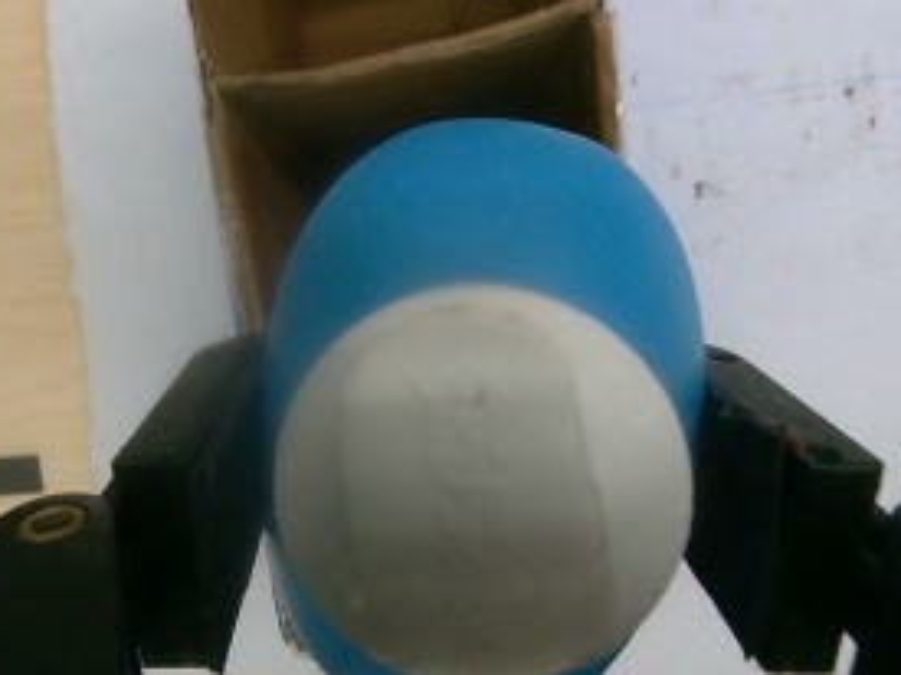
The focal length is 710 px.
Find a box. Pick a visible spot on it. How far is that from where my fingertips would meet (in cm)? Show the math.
Where the fingertips would meet: at (451, 384), depth ≈ 11.4 cm
Box: at (306, 1), depth ≈ 32.8 cm
Forward = object depth - fingertip depth = 32.8 - 11.4 = 21.4 cm
Right of the fingertips ≈ -4.9 cm
Down from the fingertips ≈ -16.3 cm
Straight-line distance = sqrt(forward^2 + right^2 + down^2) = sqrt(21.4^2 + (-4.9)^2 + (-16.3)^2) = 27.3 cm
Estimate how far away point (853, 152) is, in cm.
31.8
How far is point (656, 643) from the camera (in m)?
0.349
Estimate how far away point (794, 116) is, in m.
0.319
